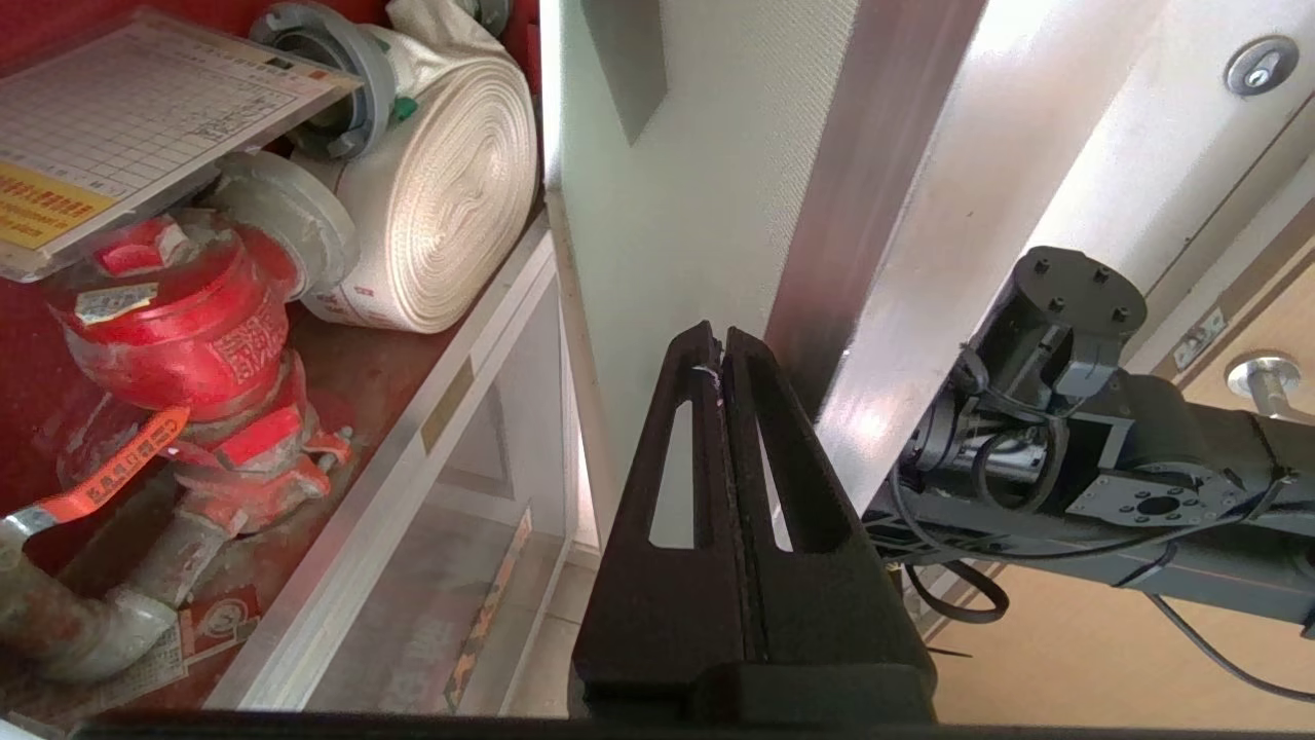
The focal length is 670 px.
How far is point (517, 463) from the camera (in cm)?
87.9
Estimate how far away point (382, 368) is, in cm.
59.4
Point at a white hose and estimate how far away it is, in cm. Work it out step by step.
Location: (436, 193)
Endpoints: (338, 322), (496, 42)
Size in pixels = √((496 - 338)² + (322 - 42)²) = 322 px
True size ≈ 29.7 cm
Distance = focal length × true size / size in pixels = 670 × 29.7 / 322 = 61.8 cm
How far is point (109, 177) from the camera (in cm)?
30.1
